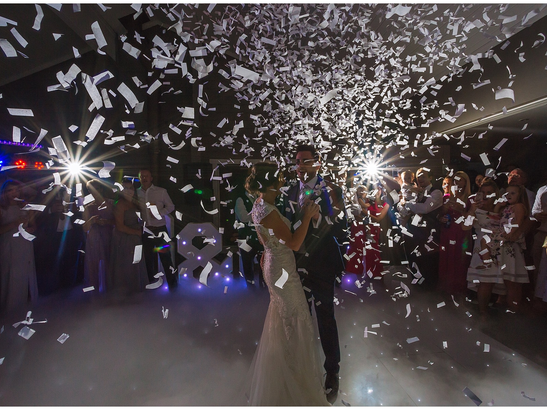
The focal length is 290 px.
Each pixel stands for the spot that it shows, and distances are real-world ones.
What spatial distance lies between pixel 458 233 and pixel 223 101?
4.36 metres

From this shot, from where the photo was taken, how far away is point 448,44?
3.20 meters

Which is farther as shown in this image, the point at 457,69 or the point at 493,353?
the point at 457,69

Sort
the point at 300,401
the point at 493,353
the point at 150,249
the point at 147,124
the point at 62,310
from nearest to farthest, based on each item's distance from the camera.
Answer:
the point at 300,401
the point at 493,353
the point at 62,310
the point at 150,249
the point at 147,124

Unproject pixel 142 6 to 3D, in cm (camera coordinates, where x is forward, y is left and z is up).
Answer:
(253, 114, 174)

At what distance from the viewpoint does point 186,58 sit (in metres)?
5.21

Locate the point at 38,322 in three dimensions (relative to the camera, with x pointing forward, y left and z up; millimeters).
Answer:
(2914, 2377, -1191)

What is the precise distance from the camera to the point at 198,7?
2.50 m

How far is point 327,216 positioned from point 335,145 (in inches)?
141

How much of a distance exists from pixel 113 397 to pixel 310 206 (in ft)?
5.91

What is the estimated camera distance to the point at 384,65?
10.9 feet

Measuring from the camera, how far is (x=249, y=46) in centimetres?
414

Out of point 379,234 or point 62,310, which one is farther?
point 379,234

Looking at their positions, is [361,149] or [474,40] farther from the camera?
[361,149]

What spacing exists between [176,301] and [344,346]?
6.77 ft

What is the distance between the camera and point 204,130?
215 inches

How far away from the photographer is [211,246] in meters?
4.82

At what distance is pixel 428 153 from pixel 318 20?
3960 mm

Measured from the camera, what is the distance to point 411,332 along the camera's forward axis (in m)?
2.69

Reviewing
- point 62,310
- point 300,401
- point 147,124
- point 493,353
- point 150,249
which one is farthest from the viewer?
point 147,124

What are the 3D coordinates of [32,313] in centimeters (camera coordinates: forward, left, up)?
(312, 261, -118)

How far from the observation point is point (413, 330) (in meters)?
2.73

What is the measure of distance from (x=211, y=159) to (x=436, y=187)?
3.75 meters
